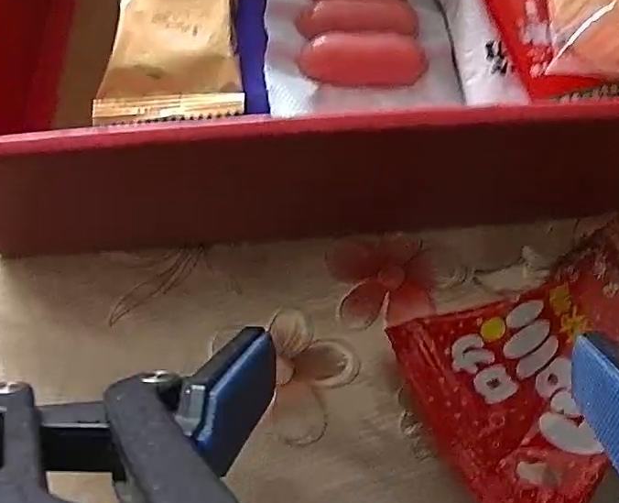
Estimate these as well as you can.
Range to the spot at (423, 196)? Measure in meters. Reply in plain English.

The distance between the lens and the spot at (423, 196) is 0.192 m.

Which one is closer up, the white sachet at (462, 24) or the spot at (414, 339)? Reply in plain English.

Of the white sachet at (462, 24) and the spot at (414, 339), nearest the camera position is the spot at (414, 339).

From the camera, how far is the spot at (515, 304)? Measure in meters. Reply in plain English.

Relative to the camera, the spot at (515, 304) sits at a depth of 0.189 m.

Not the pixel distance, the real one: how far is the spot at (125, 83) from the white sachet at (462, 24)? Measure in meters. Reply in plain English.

The distance separating the spot at (125, 83) and the white sachet at (462, 24) is roughly 0.117 m.

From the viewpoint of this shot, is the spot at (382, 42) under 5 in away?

no

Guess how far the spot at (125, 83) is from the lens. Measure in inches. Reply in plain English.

In this image, the depth of the spot at (125, 83) is roughly 8.4 in.

